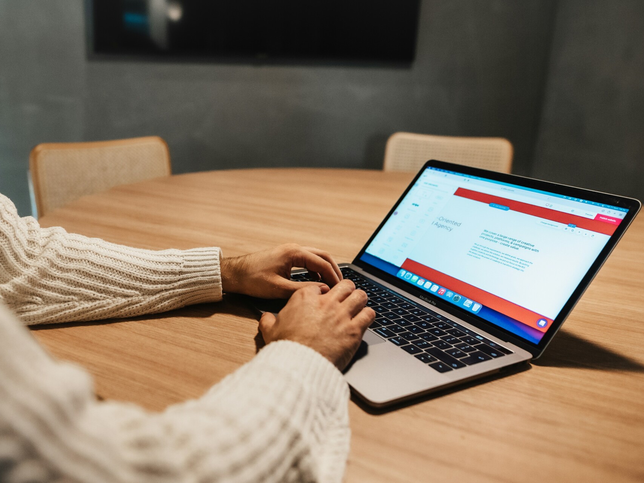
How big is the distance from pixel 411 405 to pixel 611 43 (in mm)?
2773

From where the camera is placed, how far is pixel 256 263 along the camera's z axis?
730 millimetres

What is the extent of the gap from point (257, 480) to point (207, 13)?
107 inches

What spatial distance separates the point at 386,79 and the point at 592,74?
1.12m

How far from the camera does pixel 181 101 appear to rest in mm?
2725

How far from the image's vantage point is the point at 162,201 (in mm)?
1282

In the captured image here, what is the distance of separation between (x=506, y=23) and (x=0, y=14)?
109 inches

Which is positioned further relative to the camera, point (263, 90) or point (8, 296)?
point (263, 90)

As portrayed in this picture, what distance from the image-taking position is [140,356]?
1.88 feet

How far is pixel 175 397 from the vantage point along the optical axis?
50cm

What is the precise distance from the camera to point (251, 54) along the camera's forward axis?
273 centimetres

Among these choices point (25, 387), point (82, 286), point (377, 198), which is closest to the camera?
point (25, 387)

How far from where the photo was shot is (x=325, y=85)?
288 cm

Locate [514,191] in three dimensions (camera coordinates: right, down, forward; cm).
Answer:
(29, -7, 73)

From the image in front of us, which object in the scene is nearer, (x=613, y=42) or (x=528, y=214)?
(x=528, y=214)

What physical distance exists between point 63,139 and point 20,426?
2.76m

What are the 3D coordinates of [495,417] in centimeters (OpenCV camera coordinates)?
(17, 18, 49)

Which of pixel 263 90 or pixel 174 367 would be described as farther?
pixel 263 90

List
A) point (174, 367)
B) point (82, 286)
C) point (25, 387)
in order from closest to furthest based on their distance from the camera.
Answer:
point (25, 387) → point (174, 367) → point (82, 286)

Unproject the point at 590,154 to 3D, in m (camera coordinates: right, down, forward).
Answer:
(1.48, -0.48, 2.69)

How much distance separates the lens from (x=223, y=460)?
0.33 metres

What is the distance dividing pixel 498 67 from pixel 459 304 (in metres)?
2.73

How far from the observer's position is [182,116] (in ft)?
9.02
